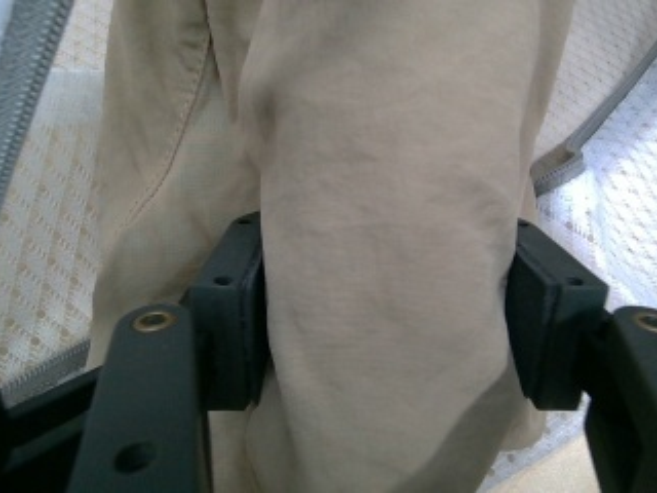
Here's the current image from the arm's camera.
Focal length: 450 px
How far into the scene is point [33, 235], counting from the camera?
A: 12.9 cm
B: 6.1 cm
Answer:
A
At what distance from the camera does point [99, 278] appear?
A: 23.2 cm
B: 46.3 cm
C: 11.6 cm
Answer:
C
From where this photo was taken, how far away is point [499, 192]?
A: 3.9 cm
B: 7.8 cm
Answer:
B
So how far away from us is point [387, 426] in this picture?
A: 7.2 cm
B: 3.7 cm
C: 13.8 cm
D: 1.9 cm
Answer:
A
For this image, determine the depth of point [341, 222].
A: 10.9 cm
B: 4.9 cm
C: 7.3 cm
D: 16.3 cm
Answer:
C
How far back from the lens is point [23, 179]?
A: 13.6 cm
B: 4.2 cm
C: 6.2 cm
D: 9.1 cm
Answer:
A
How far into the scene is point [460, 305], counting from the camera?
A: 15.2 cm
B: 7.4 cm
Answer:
B
